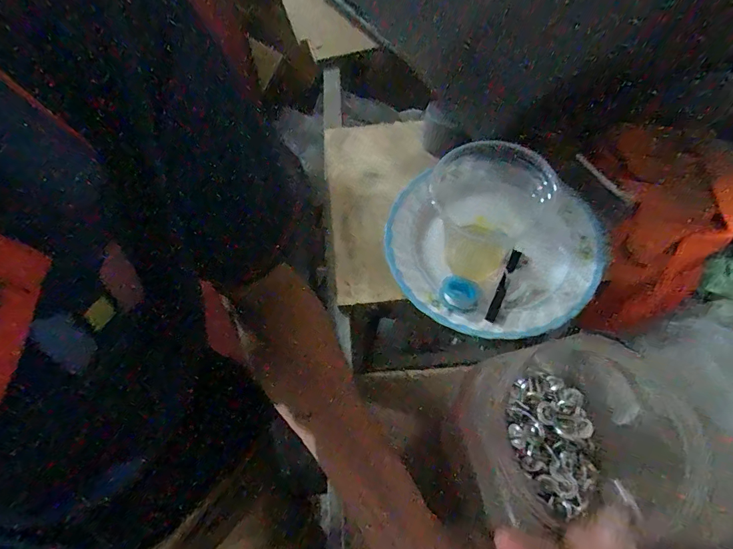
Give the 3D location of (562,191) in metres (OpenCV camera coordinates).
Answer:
(0.253, -0.107, 0.506)

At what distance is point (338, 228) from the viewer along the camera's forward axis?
1.729ft

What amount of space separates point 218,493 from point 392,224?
37.1cm

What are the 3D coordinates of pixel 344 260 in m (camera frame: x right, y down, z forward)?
(-0.028, -0.018, 0.502)

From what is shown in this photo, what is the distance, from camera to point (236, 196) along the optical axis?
35.8cm

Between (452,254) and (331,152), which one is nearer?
(452,254)

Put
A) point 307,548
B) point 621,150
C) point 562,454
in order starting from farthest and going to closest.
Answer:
point 621,150, point 307,548, point 562,454

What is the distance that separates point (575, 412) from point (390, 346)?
7.44 inches

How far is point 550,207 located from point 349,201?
0.856ft

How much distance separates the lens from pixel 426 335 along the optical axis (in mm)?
434

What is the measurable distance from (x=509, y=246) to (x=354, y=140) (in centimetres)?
28.9

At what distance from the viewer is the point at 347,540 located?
0.35 meters

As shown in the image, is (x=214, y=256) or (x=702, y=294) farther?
(x=702, y=294)

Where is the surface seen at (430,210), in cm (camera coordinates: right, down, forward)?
(8.1, -8.1, 49.8)

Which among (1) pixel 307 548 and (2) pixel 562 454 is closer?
(2) pixel 562 454

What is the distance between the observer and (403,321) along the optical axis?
0.45m

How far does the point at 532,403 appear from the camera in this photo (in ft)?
1.13

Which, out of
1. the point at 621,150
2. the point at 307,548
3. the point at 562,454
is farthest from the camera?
the point at 621,150

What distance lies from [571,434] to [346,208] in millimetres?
369

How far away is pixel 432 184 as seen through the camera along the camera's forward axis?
514 millimetres

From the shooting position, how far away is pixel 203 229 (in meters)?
0.36

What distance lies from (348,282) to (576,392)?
266mm

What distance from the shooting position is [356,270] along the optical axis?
49.1 centimetres
